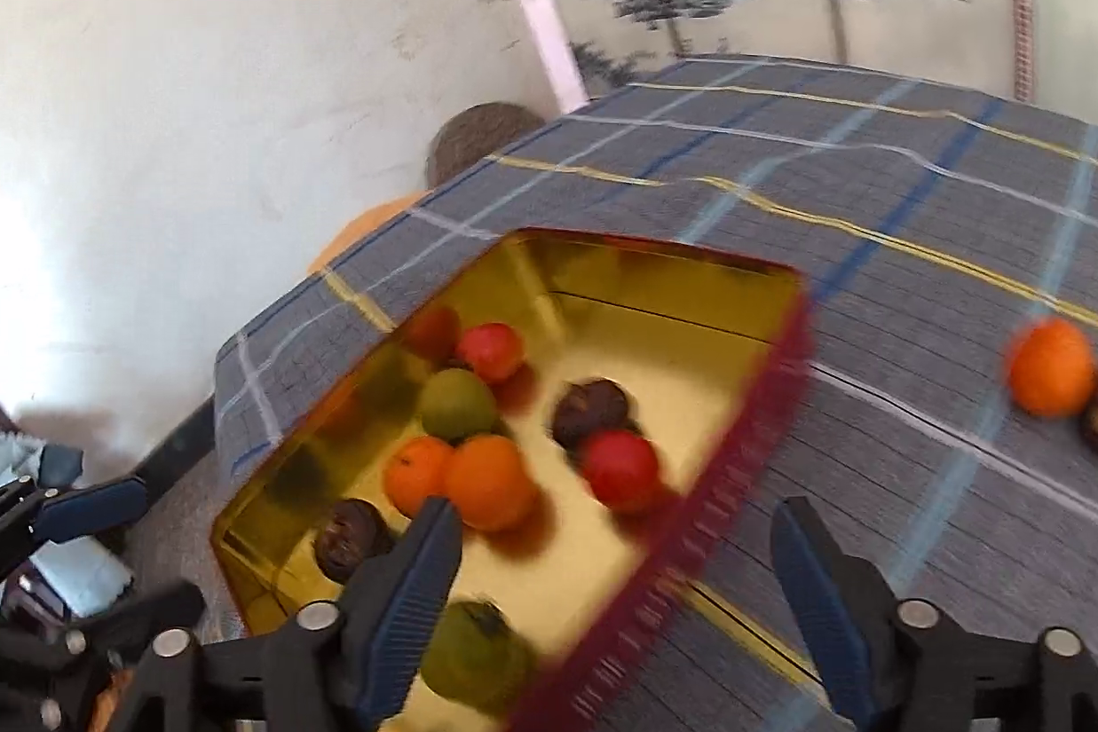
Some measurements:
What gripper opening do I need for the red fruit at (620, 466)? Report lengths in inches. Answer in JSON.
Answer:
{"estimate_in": 1.1}
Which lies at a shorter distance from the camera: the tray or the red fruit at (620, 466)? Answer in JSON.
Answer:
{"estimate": "red fruit"}
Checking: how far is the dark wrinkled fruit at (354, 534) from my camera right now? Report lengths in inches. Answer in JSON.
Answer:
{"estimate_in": 7.9}
